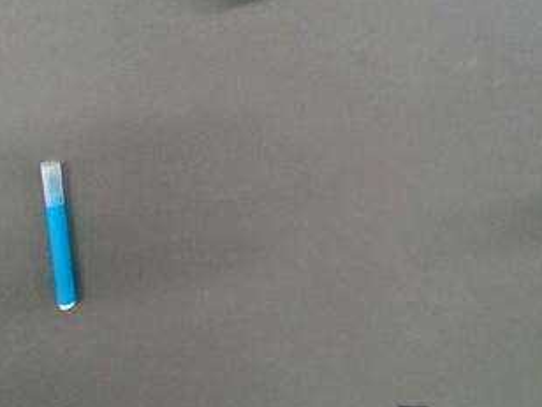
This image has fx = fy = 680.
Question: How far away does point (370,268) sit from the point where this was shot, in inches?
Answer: The depth is 22.9 inches.

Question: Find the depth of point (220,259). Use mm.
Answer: 576 millimetres from the camera.

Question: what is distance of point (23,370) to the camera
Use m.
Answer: 0.622 metres, roughly.

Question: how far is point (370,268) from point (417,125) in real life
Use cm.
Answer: It comes to 12.9 centimetres.

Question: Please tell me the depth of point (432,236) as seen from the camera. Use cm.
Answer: That's 57.0 centimetres.

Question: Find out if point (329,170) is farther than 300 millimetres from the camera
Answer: yes

